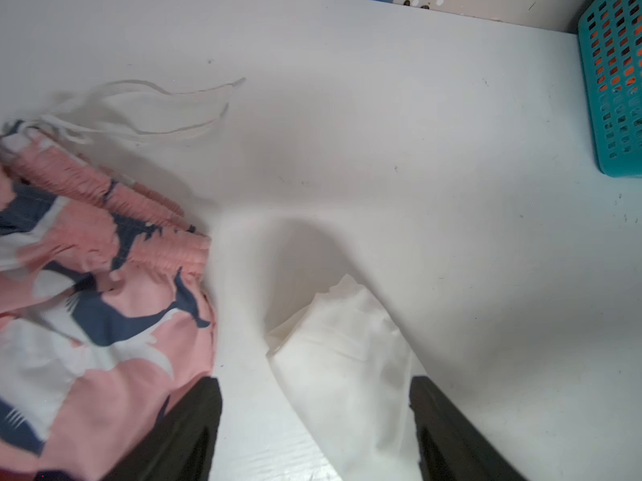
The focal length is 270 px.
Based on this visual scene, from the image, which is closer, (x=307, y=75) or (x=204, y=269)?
(x=204, y=269)

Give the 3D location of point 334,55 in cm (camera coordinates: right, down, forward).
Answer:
(1.3, -16.9, 26.0)

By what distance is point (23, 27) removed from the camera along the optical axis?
20.3 centimetres

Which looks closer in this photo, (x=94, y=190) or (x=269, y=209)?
(x=94, y=190)

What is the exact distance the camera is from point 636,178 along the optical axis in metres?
0.34

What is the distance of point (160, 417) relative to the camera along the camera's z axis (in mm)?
181

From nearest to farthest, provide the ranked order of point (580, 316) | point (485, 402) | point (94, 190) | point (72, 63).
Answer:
point (94, 190), point (72, 63), point (485, 402), point (580, 316)

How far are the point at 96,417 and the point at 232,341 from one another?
0.09m

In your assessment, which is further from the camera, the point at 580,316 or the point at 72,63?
the point at 580,316

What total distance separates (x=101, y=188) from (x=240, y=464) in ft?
0.69

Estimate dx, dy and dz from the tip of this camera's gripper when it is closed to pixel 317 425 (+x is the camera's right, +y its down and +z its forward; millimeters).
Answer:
(-1, 64, 81)

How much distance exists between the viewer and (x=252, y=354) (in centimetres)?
21.4

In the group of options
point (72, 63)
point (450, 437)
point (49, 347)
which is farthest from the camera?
point (72, 63)

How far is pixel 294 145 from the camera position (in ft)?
0.79

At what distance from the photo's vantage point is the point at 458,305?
0.854ft

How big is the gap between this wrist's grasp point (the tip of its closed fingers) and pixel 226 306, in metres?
0.14

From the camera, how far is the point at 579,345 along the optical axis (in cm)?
28.7

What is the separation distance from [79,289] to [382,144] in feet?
0.84

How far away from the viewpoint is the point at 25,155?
0.16m

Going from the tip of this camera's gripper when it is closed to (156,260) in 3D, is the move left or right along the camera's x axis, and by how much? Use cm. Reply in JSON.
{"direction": "left", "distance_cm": 10.5}

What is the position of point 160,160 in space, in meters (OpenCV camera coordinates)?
(-0.129, -0.060, 0.214)

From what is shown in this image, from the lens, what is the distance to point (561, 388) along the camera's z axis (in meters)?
0.28

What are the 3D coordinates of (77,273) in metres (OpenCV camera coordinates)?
(-0.147, 0.019, 0.161)

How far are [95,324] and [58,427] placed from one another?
54 millimetres

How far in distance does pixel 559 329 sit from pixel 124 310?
38.8 cm

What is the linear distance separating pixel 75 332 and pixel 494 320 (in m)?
0.33

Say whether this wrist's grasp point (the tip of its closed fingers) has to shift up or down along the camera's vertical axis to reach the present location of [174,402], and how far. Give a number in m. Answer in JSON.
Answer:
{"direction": "down", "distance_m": 0.055}
